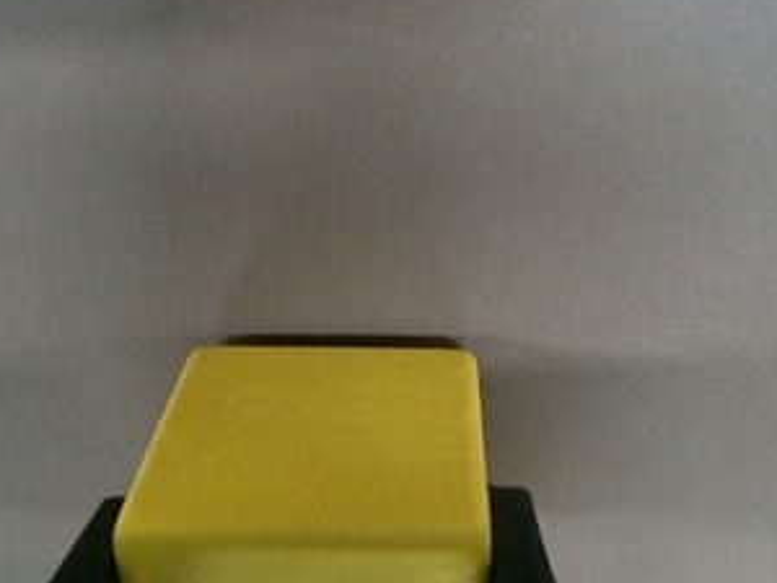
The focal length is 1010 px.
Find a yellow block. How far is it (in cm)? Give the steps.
Pixel: (299, 560)
Endpoints: (117, 567), (488, 567)
Apparent size = 488 − 117 = 371 px
Real size ≈ 4.9 cm
Depth = focal length × real size ÷ apparent size = 1010 × 4.9 ÷ 371 = 13.3 cm
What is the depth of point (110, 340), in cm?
18.6
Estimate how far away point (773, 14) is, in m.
0.16
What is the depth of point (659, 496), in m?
0.19
